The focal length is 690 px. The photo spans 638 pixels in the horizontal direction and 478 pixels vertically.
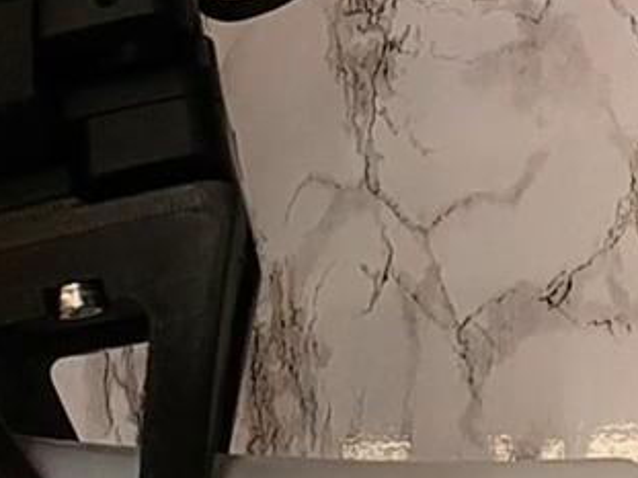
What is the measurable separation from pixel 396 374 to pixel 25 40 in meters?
0.200

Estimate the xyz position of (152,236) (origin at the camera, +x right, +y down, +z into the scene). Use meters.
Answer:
(-0.023, 0.000, 0.092)

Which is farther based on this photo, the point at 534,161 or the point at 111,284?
the point at 534,161

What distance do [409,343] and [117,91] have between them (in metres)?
0.184

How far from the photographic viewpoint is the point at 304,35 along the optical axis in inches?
13.12

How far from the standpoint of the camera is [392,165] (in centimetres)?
28.2

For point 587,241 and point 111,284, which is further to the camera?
point 587,241

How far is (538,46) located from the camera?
0.263 metres

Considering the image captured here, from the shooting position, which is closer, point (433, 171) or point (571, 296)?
point (571, 296)

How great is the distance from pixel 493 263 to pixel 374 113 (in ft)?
0.293

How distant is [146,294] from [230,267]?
1.2 centimetres

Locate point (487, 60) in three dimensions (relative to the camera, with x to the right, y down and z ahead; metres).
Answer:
(0.068, -0.074, 0.274)

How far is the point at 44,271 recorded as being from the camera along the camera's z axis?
92 millimetres

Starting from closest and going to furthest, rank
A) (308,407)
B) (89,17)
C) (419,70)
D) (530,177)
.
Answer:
(89,17) → (530,177) → (308,407) → (419,70)

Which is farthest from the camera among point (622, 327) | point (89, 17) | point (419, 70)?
point (419, 70)

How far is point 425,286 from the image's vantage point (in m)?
0.257

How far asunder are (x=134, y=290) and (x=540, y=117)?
7.89 inches

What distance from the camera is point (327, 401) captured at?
0.265m

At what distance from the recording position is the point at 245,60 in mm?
350

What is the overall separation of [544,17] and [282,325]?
0.168m

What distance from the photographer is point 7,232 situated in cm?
9.1

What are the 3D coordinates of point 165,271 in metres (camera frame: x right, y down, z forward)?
(-0.021, 0.004, 0.093)

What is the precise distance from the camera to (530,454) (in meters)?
0.217
